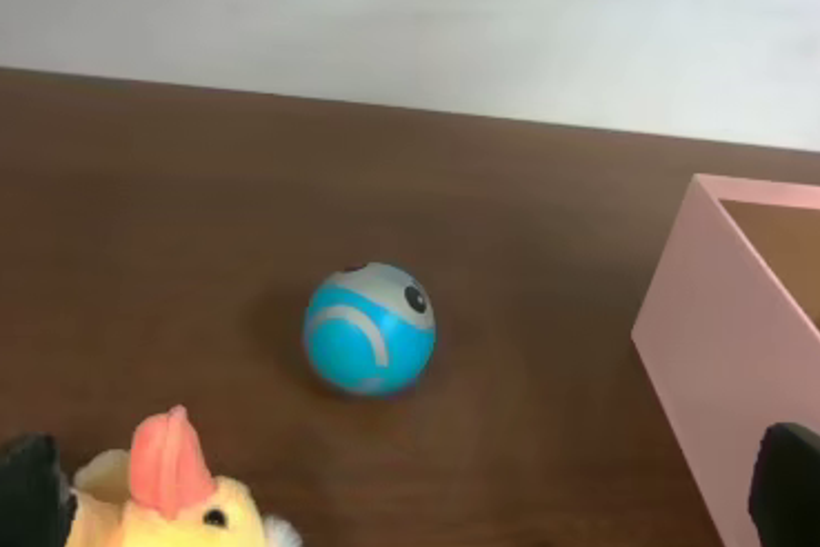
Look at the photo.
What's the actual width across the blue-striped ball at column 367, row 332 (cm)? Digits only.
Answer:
5.5
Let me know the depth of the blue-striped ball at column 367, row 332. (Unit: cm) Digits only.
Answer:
29.7
